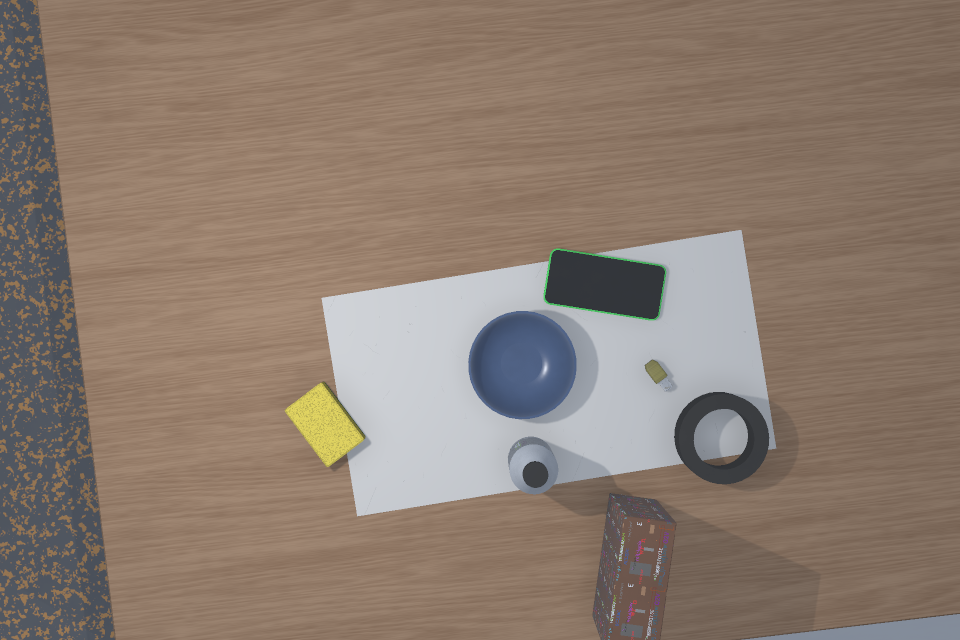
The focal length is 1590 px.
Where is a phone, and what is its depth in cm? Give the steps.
Position in the image: (604, 284)
Edge pixels: (547, 275), (662, 293)
Span in pixels = sqrt((662 - 547)^2 + (293 - 275)^2) = 116 px
Physical span: about 14.8 cm
Distance = focal length * physical span / span in pixels = 1590 * 14.8 / 116 = 202.9 cm
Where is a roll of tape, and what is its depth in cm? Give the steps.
Position in the image: (752, 447)
Edge pixels: (674, 438), (768, 438)
Span in pixels = 768 - 674 = 94 px
Physical span: about 11.8 cm
Distance = focal length * physical span / span in pixels = 1590 * 11.8 / 94 = 199.6 cm
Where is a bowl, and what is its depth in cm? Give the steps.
Position in the image: (522, 365)
Edge pixels: (468, 365), (576, 365)
Span in pixels = 576 - 468 = 108 px
Physical span: about 13.6 cm
Distance = focal length * physical span / span in pixels = 1590 * 13.6 / 108 = 200.2 cm
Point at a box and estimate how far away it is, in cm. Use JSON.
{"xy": [633, 569], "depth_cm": 182.4}
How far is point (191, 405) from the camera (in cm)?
203.3
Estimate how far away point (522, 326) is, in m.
2.016
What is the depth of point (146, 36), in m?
2.026
